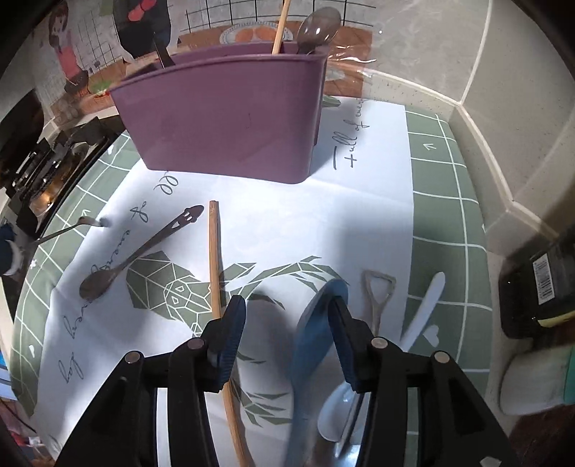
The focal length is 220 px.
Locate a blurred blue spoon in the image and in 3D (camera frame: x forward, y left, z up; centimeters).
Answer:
(309, 356), at (11.3, -1.3, -6.3)

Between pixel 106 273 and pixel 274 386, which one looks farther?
pixel 106 273

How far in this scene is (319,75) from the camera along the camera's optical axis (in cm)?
10.3

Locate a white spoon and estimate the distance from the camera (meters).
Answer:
(424, 309), 0.125 meters

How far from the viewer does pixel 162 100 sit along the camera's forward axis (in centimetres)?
12.0

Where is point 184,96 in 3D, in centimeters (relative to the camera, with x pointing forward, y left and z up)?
(11.7, 7.1, 10.3)

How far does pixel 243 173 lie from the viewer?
0.587 feet

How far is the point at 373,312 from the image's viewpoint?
5.09 inches

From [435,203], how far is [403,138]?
0.309ft

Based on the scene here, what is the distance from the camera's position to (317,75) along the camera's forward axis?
10.2 cm

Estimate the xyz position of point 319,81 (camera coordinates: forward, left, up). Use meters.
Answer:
(0.107, -0.020, 0.099)

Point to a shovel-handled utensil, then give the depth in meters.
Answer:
[376,298], 0.134 meters

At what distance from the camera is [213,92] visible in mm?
113

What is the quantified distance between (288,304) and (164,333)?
0.086 metres

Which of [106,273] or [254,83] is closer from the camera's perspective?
[254,83]

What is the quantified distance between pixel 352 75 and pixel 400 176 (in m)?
0.173

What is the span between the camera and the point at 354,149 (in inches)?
7.96

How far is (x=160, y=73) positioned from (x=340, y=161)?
17.1 centimetres

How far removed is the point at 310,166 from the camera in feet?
0.626

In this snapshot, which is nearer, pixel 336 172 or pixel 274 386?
pixel 274 386

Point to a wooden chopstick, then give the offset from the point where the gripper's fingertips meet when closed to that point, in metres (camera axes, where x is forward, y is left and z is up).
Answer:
(215, 259), offset (0.019, 0.051, 0.026)
